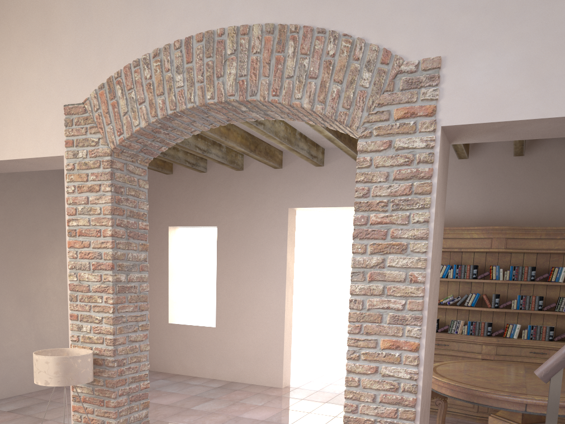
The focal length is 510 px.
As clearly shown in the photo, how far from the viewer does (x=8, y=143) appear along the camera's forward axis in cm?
422

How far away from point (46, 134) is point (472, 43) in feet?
9.74

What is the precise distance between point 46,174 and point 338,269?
491 cm

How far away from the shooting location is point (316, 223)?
9.35m

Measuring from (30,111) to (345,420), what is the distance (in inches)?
127

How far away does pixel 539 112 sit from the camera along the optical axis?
2.64 metres

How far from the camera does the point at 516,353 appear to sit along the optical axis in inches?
189

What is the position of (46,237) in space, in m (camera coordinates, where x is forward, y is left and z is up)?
(5.99, 2.70, -0.30)

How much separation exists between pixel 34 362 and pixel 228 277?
340 cm

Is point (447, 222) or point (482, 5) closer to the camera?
point (482, 5)

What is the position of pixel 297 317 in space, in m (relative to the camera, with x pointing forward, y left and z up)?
(9.29, -0.26, -1.91)

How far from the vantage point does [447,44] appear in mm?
2879

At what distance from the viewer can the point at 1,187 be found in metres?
5.58

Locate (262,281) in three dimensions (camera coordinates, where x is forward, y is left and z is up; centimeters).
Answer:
(641, 26, -86)

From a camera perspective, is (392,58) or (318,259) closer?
(392,58)

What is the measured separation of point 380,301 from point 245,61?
1650 mm

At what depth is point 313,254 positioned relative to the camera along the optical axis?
30.5 ft

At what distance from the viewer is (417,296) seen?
274cm

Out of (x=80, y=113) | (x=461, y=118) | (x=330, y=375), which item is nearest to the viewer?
(x=461, y=118)

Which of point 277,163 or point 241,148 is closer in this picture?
point 241,148

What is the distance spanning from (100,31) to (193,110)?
92 cm

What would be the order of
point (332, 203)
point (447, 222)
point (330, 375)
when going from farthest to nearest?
point (330, 375), point (332, 203), point (447, 222)

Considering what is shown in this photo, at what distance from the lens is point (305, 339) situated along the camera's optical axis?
30.0ft
